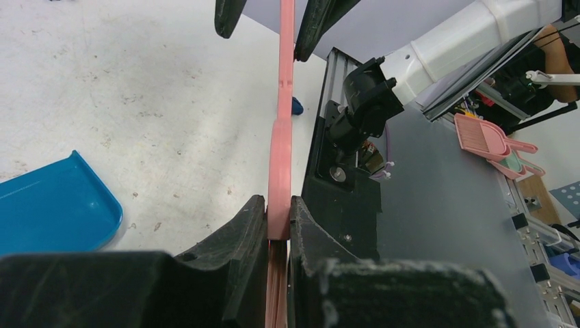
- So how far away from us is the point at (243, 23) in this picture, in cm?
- about 61.3 cm
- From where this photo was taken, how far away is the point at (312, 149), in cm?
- about 49.9 cm
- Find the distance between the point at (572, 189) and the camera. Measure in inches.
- about 63.4 in
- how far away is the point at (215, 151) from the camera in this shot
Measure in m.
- about 0.406 m
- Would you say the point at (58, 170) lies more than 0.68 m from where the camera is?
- no
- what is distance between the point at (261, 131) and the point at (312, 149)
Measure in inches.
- about 3.6 in
